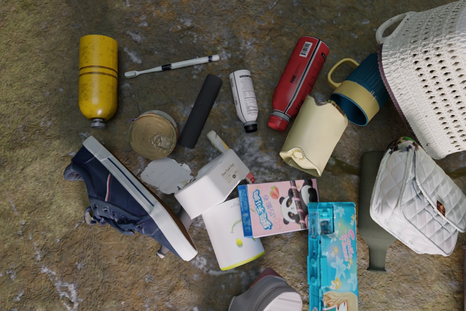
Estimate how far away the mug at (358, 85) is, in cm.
71.6
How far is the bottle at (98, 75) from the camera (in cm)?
74.1
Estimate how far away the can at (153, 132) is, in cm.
72.2
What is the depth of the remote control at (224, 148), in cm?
72.9
